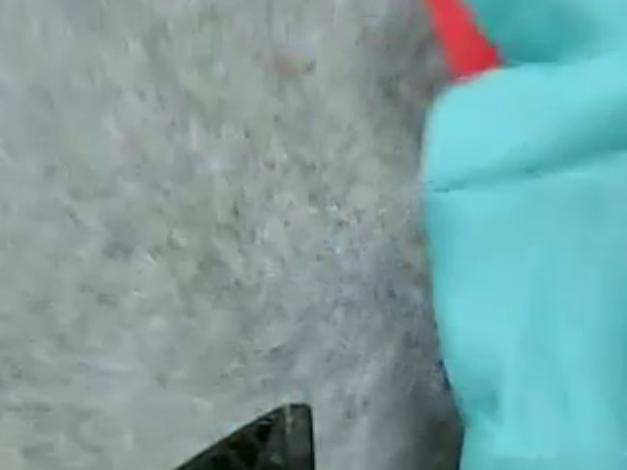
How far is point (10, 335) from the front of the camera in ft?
0.591

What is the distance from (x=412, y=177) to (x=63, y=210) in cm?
7.3

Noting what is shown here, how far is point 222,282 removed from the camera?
0.183 m

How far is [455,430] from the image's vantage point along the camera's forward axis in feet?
0.593

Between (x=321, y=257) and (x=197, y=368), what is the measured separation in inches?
1.35

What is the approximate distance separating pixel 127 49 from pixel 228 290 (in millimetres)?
56

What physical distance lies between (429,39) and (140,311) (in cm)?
8.5

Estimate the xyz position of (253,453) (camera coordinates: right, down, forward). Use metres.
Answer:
(-0.008, 0.030, 0.119)

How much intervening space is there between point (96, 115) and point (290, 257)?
0.166 ft

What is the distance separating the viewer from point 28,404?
0.178 meters

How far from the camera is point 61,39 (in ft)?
0.628

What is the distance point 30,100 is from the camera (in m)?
0.189

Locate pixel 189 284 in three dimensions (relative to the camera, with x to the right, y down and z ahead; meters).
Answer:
(-0.026, 0.010, 0.183)

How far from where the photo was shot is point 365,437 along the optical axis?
0.587ft

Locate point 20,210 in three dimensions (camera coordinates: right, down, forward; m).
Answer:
(-0.060, -0.005, 0.185)

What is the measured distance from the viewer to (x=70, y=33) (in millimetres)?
192

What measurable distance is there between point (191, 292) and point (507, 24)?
8.5 centimetres

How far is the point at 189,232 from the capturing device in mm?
185
